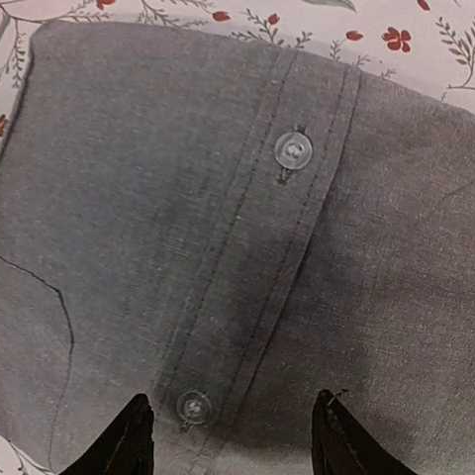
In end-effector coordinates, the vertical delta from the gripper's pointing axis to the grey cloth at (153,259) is 0.032m up.
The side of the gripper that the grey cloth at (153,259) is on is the left.
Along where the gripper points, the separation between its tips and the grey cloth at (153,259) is 0.035m.
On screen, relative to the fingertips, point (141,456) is lower.
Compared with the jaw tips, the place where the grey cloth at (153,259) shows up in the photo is higher.
